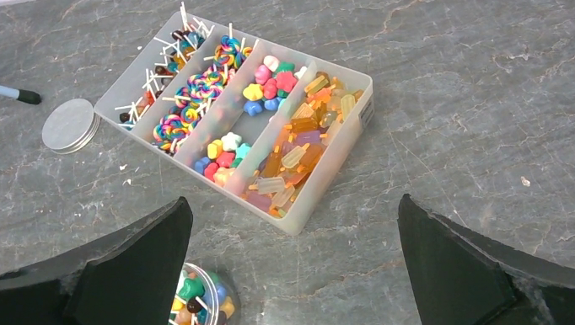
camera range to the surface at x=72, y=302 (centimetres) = 7.2
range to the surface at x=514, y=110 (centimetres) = 36.6
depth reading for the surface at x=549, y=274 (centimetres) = 7.0
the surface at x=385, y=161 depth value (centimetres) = 37.8
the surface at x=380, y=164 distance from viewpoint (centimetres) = 37.8
